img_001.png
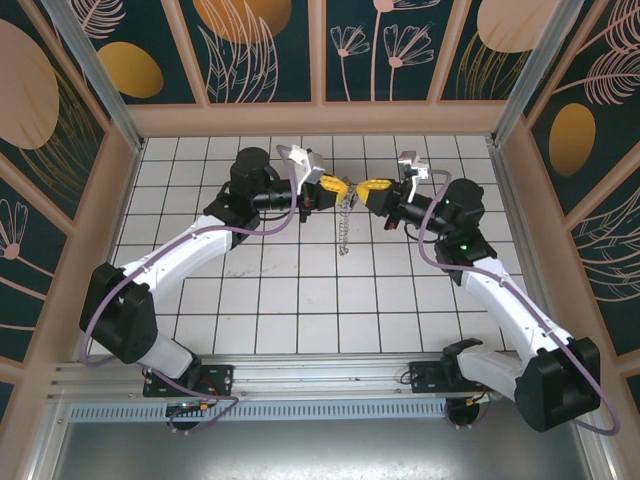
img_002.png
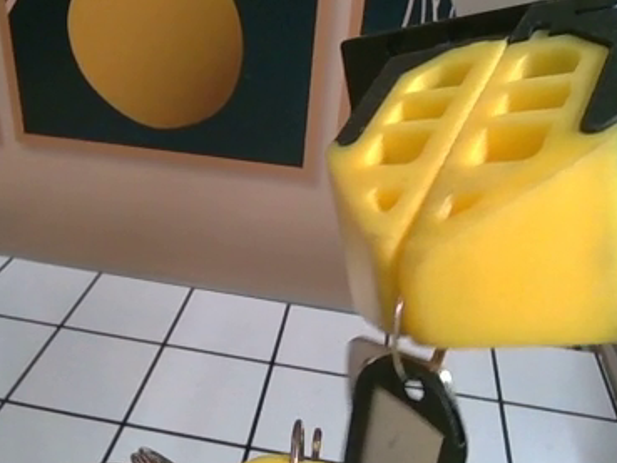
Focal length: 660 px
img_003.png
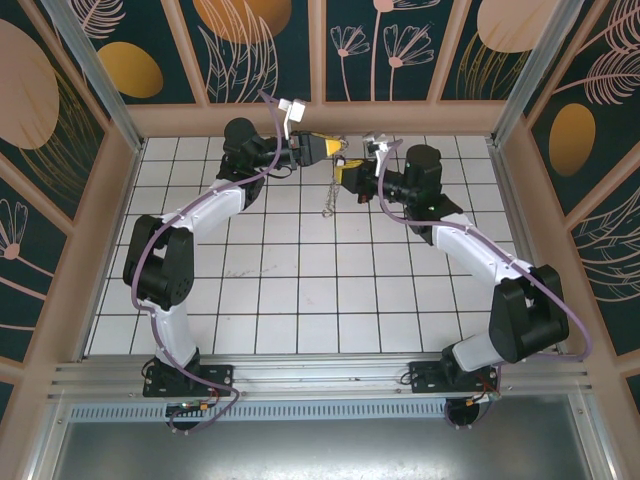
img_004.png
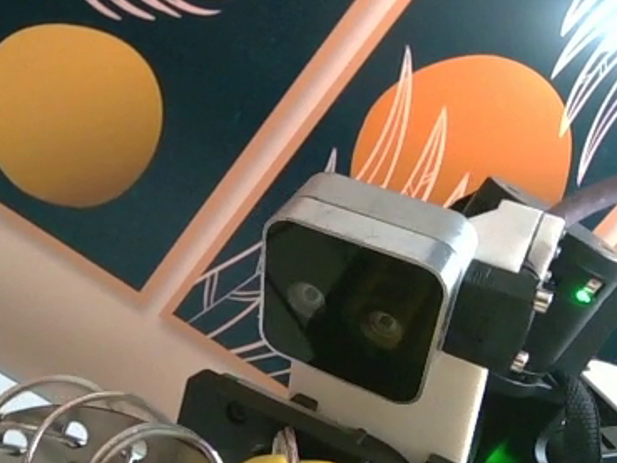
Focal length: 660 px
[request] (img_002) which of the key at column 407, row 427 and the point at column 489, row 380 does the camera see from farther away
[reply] Looks like the point at column 489, row 380.
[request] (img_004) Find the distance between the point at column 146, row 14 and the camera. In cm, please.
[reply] 61.5 centimeters.
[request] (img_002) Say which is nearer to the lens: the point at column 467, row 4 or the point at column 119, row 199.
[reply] The point at column 467, row 4 is in front.
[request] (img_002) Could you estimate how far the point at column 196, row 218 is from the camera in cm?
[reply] The point at column 196, row 218 sits about 73.3 centimeters away.
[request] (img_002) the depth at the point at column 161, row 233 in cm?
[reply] Close to 74.8 centimeters.
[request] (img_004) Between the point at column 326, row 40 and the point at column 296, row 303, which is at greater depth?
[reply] I think the point at column 326, row 40.
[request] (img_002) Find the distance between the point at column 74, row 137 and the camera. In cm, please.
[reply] 70.7 centimeters, roughly.
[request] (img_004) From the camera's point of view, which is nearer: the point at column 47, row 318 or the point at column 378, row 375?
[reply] The point at column 378, row 375 is nearer the lens.
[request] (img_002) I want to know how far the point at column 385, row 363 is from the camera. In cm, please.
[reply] It's about 10.3 centimeters away.
